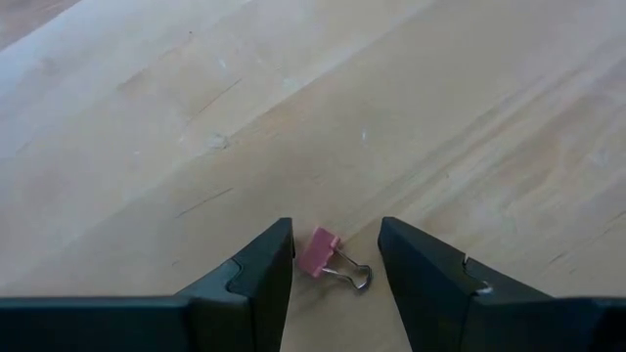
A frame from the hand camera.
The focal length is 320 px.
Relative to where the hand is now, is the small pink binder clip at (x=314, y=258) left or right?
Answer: Left for the small pink binder clip at (x=314, y=258).
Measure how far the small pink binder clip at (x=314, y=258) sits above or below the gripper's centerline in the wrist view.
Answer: Around 2 mm down, I think.
